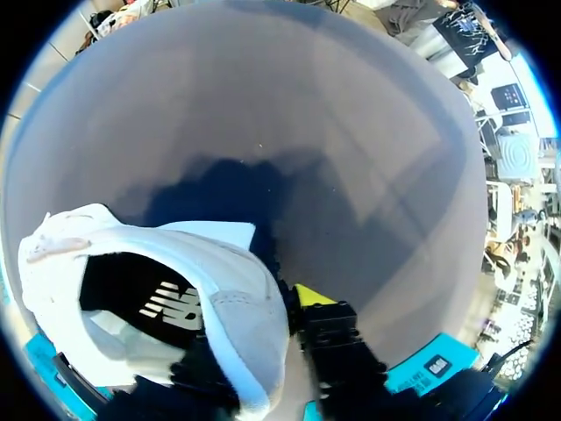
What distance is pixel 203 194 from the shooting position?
141 millimetres

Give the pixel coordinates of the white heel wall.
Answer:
(237,307)

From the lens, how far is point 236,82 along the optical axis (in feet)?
0.454

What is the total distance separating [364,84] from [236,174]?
18.5 cm

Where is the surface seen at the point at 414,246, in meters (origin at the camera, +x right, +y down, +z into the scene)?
(0.172, 0.041, 0.189)

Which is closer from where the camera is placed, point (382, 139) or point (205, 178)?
point (205, 178)

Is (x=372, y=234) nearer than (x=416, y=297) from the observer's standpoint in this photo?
Yes

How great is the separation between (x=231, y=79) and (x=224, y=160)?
3.32 inches

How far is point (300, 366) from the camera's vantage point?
0.167 meters

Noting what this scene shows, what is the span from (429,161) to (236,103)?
10.18 inches

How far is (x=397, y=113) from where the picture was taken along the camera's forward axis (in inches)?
6.91

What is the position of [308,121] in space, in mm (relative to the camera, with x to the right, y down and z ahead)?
(27, -86, 154)

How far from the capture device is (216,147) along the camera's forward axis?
0.459 feet

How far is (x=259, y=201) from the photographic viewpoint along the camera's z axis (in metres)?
0.150

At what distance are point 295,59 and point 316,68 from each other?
0.025 m

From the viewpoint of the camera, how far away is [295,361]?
0.544ft

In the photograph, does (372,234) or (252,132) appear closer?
(252,132)

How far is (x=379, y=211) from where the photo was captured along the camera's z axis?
0.174 meters
